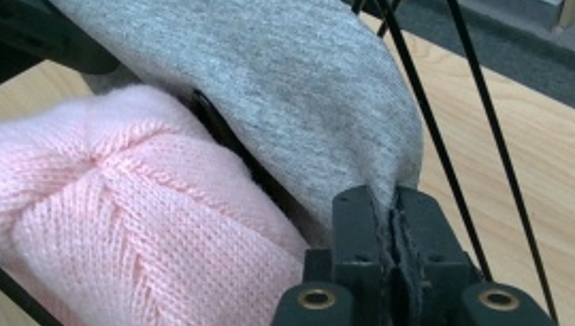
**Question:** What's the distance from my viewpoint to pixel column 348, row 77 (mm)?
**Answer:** 109

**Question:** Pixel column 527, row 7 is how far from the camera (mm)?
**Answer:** 1283

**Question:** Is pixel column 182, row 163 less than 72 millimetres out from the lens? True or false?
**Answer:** False

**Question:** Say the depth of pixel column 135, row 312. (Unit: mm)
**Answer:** 80

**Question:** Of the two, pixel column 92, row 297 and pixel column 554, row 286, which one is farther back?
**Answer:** pixel column 554, row 286

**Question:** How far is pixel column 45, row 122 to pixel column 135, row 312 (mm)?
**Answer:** 47

